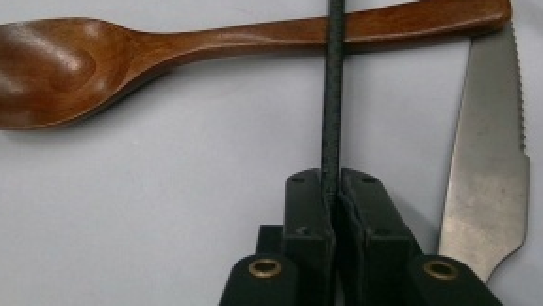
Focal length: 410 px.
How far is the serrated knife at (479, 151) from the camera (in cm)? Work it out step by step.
True size ≈ 2.0 cm
Endpoints: (453, 148), (528, 159)
Size in the image = √((528 − 453)² + (159 − 148)²) = 76 px
Depth = focal length × true size / size in the image = 410 × 2.0 / 76 = 10.8 cm
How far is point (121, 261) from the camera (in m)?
0.115
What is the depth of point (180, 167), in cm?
12.4
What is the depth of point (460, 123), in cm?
11.8
